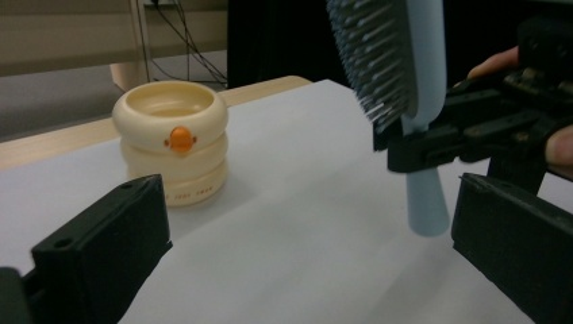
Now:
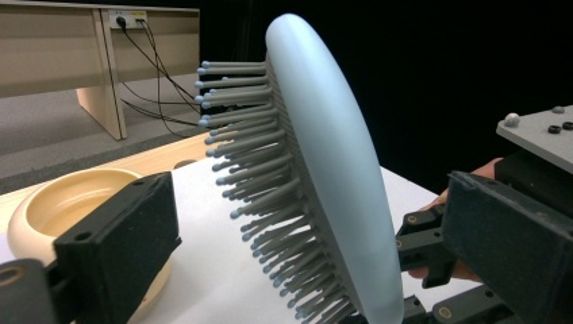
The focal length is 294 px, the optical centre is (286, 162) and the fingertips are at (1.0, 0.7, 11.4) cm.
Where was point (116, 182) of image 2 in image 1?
[187, 97]
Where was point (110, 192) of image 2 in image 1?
[185, 105]
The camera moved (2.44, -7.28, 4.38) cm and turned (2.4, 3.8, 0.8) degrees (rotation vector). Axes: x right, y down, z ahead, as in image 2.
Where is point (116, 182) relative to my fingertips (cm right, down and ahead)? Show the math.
Match in image 1: (187, 97)
Lens distortion: small
With the camera's turn undone = (187, 97) rotated by (-2.4, -3.8, -0.8) degrees = (165, 110)
Disparity in y = 110 − 182 = -72 px
Pixels from centre = 110 − 162 = -52 px
Depth = (focal length × move down − pixels from centre × move ahead) ÷ disparity = (294 × (-7.28) − (-52) × 4.38) ÷ (-72) = (-2140.32 − (-227.76)) ÷ (-72) = -1912.56 ÷ (-72) = 26.6 cm
Right of the camera = (x − centre x) × depth ÷ focal length = (116 − 286) × 26.6 ÷ 294 = -15.4 cm
Down from the camera = (y − centre y) × depth ÷ focal length = (182 − 162) × 26.6 ÷ 294 = 1.8 cm
Offset = (right, down, depth) − fingertips = (-15.4, 1.8, 26.6) − (1.0, 0.7, 11.4) = (-16.4, 1.1, 15.2) cm
Would closing now pinch that exact spot? no
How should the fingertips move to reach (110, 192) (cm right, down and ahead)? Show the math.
Match in image 1: (185, 105)
Lens distortion: small
With the camera's turn undone = (185, 105) rotated by (-2.4, -3.8, -0.8) degrees = (163, 118)
Disparity in y = 118 − 192 = -74 px
Pixels from centre = 118 − 162 = -44 px
Depth = (focal length × move down − pixels from centre × move ahead) ÷ disparity = (294 × (-7.28) − (-44) × 4.38) ÷ (-74) = (-2140.32 − (-192.72)) ÷ (-74) = -1947.6 ÷ (-74) = 26.3 cm
Right of the camera ≈ -15.9 cm
Down from the camera ≈ 2.7 cm
Offset = (right, down, depth) − fingertips = (-15.9, 2.7, 26.3) − (1.0, 0.7, 11.4) = (-16.9, 2.0, 14.9) cm
Would closing now pinch that exact spot? no
